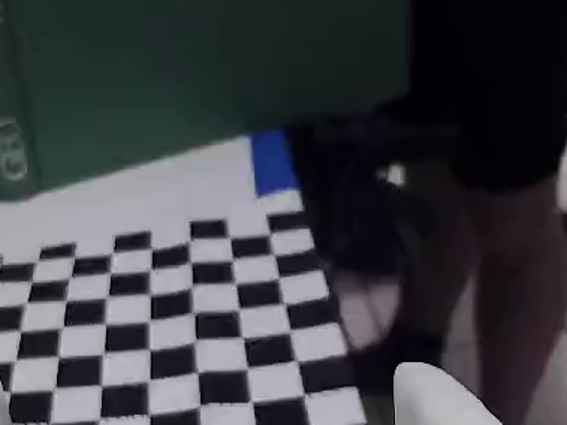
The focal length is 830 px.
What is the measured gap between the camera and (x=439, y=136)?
598 millimetres

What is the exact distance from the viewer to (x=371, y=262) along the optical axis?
5.368 feet

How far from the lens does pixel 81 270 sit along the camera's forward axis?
1.301ft

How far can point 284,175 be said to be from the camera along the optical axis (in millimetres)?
471

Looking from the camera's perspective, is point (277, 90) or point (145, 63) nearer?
point (145, 63)

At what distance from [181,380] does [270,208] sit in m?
0.140

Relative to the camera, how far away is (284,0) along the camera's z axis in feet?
1.601

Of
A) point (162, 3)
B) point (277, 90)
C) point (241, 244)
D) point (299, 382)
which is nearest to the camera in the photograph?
point (299, 382)

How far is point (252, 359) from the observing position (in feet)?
1.083

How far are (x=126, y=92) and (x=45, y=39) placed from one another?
0.204 ft

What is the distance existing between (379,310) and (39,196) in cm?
108.9

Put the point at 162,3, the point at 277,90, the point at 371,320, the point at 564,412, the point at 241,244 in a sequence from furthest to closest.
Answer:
the point at 371,320, the point at 564,412, the point at 277,90, the point at 162,3, the point at 241,244

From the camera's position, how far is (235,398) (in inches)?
12.18

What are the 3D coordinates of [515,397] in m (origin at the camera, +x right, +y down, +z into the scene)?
(0.316, 0.252, 1.068)

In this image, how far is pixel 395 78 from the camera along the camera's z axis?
55.6 cm

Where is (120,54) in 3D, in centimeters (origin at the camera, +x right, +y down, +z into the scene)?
(-9.4, -9.1, 45.4)

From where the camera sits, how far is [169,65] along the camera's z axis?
18.59 inches

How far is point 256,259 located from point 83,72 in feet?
0.506

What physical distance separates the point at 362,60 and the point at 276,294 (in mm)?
224

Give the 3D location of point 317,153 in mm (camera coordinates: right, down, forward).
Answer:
(24, -41, 569)

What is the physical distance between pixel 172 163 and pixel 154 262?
10.9 centimetres

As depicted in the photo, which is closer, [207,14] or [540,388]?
[207,14]

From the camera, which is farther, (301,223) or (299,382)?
(301,223)
